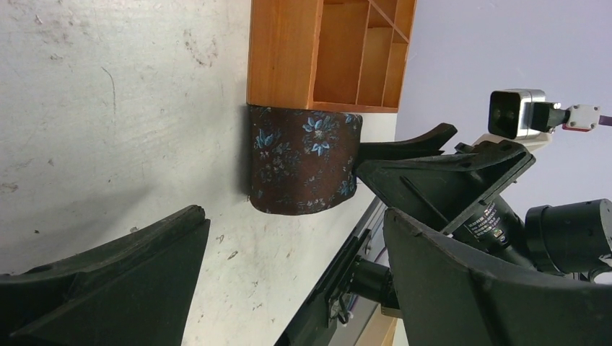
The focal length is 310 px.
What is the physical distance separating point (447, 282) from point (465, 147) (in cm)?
24.8

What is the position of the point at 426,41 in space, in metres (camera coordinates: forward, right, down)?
(0.603, 0.237, -0.264)

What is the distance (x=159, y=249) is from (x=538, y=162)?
2.291ft

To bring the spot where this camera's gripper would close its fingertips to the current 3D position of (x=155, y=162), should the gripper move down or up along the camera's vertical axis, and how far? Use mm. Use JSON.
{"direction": "up", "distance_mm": 24}

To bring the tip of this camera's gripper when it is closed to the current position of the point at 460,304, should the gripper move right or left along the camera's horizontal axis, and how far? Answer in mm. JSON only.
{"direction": "right", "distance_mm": 42}

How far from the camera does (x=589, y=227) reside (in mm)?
233

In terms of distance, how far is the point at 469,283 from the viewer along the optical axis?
0.070 metres

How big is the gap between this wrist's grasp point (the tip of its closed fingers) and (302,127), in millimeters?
66

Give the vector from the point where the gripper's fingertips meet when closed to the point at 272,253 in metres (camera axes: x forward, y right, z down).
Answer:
(0.143, -0.025, 0.055)

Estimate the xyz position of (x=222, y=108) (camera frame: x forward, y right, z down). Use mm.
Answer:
(196, -51, -43)

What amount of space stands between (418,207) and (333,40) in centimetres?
15.6

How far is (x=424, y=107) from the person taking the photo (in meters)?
0.653

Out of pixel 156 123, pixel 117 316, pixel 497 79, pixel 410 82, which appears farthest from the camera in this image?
pixel 410 82

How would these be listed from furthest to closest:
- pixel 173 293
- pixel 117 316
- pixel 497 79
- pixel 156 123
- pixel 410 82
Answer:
1. pixel 410 82
2. pixel 497 79
3. pixel 156 123
4. pixel 173 293
5. pixel 117 316

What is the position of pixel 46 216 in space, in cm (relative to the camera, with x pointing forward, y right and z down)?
(12.2, -10.2, 1.6)

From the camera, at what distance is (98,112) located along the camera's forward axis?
131 mm

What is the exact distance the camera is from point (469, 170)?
22.4 cm

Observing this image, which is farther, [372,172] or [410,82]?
[410,82]

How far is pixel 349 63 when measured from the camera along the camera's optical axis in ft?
0.861

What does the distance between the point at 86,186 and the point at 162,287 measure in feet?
0.211

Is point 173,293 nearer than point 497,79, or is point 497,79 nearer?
point 173,293

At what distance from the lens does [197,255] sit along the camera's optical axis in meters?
0.135

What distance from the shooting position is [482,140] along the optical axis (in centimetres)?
28.3

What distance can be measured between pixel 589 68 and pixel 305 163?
581 mm

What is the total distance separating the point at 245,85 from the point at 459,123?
1.816 feet

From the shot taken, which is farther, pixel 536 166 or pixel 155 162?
pixel 536 166

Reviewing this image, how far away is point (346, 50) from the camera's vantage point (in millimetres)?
262
